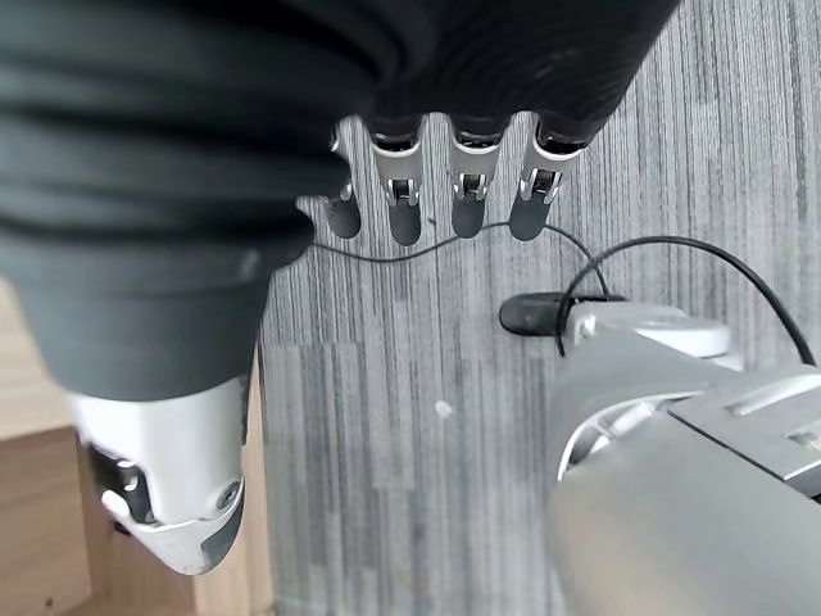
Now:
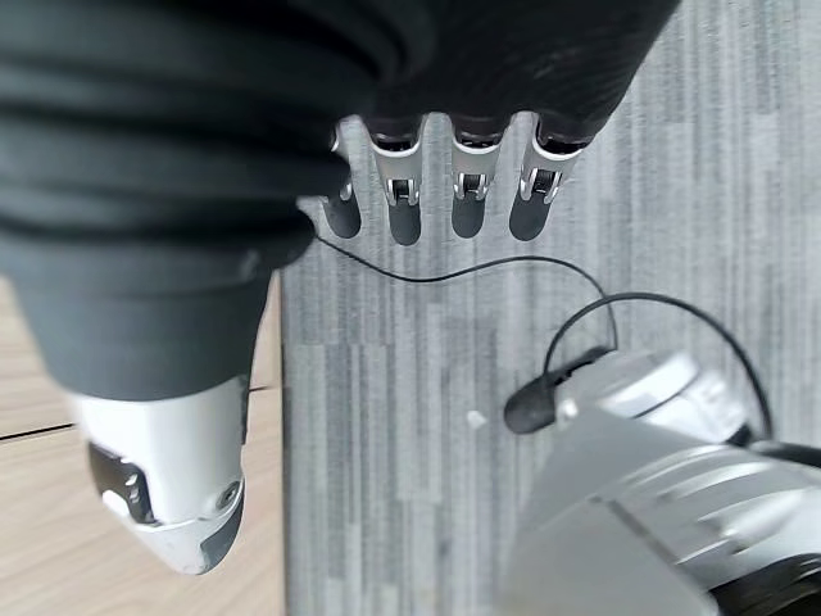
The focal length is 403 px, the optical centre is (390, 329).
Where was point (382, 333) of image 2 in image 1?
[353, 331]
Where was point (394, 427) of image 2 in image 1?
[367, 420]
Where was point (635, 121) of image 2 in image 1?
hidden
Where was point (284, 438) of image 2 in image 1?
[264, 435]
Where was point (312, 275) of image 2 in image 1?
[284, 279]
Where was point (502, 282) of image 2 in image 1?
[462, 279]
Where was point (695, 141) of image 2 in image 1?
[639, 137]
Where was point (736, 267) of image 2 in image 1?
[681, 256]
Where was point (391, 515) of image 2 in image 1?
[368, 503]
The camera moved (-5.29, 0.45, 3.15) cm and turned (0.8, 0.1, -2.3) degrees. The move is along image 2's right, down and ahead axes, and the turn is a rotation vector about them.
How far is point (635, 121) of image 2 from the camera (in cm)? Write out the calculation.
Same point in image 1: hidden, so can't triangulate
Estimated depth ~ 57.2 cm
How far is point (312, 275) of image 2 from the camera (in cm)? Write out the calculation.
Same point in image 1: (284, 279)
Lens distortion: small
Corrected for the turn = (284, 279) rotated by (-0.8, -0.1, 2.3) degrees = (285, 280)
Shift in x = 285 - 312 = -27 px
Pixels from centre = 285 - 390 = -105 px
Depth = (focal length * move right - pixels from centre * move ahead) / shift = (403 * (-5.29) - (-105) * 3.15) / (-27) = (-2131.87 - (-330.75)) / (-27) = -1801.12 / (-27) = 66.7 cm
